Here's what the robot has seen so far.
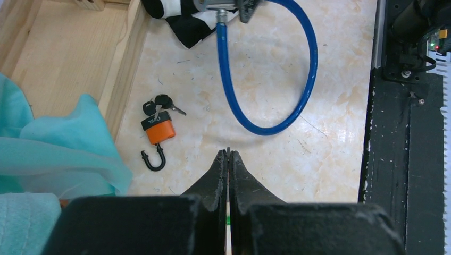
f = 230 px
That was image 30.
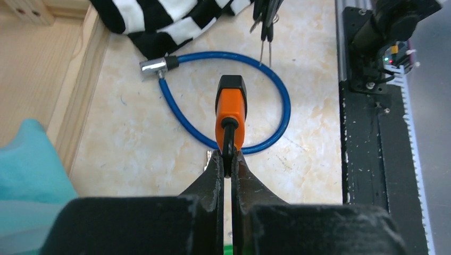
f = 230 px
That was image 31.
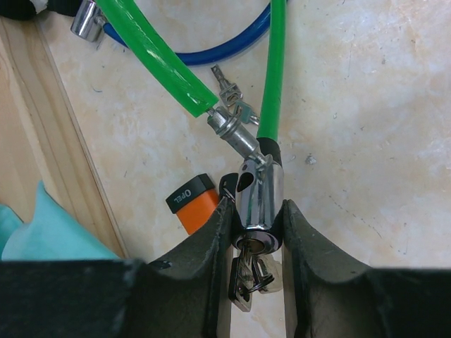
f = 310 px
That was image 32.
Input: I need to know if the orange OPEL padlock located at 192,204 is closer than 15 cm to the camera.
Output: nope
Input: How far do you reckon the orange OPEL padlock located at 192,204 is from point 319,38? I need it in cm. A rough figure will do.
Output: 17 cm
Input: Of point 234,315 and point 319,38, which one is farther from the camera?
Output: point 234,315
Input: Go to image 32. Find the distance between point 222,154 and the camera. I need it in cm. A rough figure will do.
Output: 28 cm
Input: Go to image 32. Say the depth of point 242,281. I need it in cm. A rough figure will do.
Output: 12 cm
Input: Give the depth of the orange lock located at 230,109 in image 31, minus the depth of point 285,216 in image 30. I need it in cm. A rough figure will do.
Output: 11 cm
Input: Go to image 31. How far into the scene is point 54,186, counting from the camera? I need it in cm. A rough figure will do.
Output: 26 cm
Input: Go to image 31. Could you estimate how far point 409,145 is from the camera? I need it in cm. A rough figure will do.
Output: 39 cm
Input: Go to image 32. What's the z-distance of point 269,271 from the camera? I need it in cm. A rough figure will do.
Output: 13 cm
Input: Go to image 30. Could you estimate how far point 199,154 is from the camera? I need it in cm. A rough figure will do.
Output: 38 cm
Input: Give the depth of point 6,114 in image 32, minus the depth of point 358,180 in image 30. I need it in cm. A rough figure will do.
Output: 9 cm
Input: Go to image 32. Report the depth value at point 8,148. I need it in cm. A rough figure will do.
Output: 45 cm
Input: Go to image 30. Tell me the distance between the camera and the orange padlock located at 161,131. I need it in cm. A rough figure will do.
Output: 37 cm
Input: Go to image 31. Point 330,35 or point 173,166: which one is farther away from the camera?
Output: point 330,35
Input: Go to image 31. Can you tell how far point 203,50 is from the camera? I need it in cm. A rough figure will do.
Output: 41 cm
